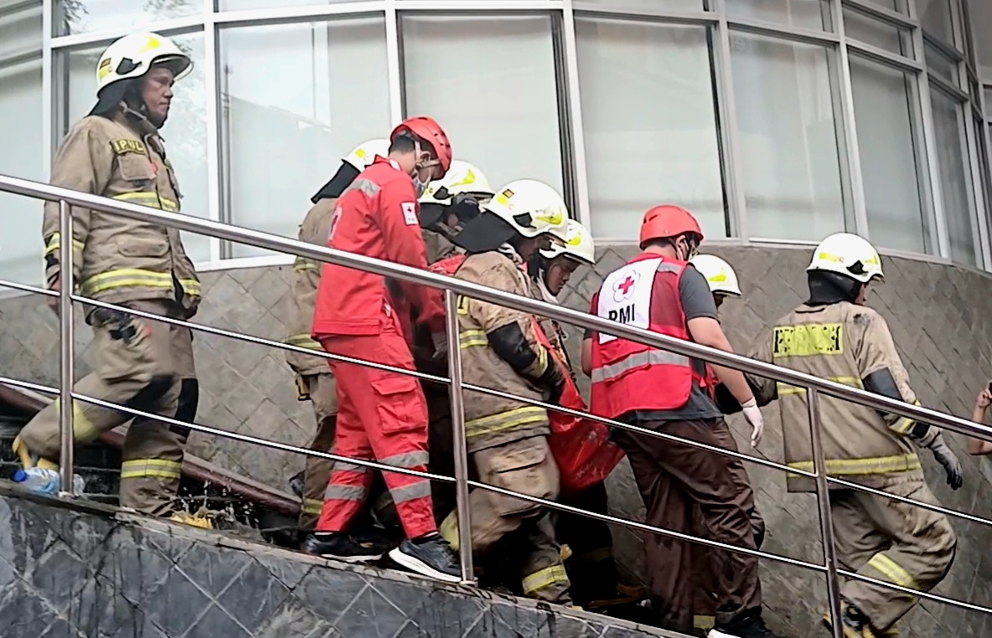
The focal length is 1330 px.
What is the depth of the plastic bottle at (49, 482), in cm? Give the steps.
Edges: (13, 475), (84, 487)
Real size ≈ 22.2 cm
Size in the image = sqrt((84 - 13)^2 + (487 - 475)^2) = 72 px
Depth = focal length * real size / size in the image = 1330 * 22.2 / 72 = 410.1 cm
